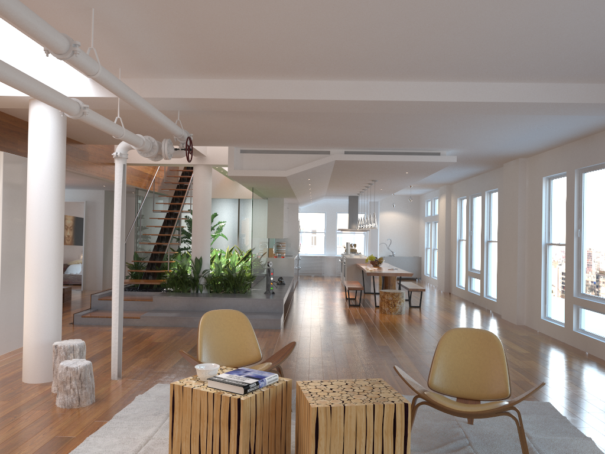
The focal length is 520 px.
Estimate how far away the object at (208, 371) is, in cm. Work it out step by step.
Edge pixels: (194, 367), (219, 367)
Actual size ≈ 15.1 cm
Apparent size = 219 - 194 = 25 px
Depth = focal length × actual size / apparent size = 520 × 15.1 / 25 = 314.1 cm
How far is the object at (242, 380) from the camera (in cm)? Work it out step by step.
Edge pixels: (207, 382), (278, 376)
Actual size ≈ 42.5 cm
Apparent size = √((278 - 207)² + (382 - 376)²) = 71 px
Depth = focal length × actual size / apparent size = 520 × 42.5 / 71 = 311.3 cm
